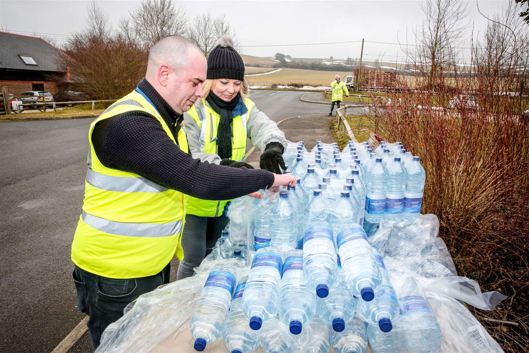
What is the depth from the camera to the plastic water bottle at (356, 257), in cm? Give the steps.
Opposite edges: (345, 226), (370, 301)
Real size across the view: about 38.5 cm
Size in the image = sqrt((370 - 345)^2 + (301 - 226)^2) = 79 px
Focal length: about 330 px
Distance from the camera = focal length * real size / size in the image = 330 * 38.5 / 79 = 160.8 cm
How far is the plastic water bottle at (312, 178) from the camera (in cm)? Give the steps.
Opposite edges: (313, 165), (304, 189)
Real size across the view: about 19.7 cm
Size in the image = sqrt((313 - 304)^2 + (189 - 165)^2) = 26 px
Distance from the camera = focal length * real size / size in the image = 330 * 19.7 / 26 = 250.0 cm
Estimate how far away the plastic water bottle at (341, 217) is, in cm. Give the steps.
Opposite edges: (344, 190), (335, 239)
Real size across the view: about 33.7 cm
Size in the image = sqrt((344 - 335)^2 + (239 - 190)^2) = 50 px
Distance from the camera = focal length * real size / size in the image = 330 * 33.7 / 50 = 222.4 cm
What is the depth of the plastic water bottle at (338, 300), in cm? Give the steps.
Opposite edges: (340, 268), (336, 331)
Real size across the view: about 30.2 cm
Size in the image = sqrt((340 - 336)^2 + (331 - 268)^2) = 63 px
Distance from the camera = focal length * real size / size in the image = 330 * 30.2 / 63 = 158.2 cm
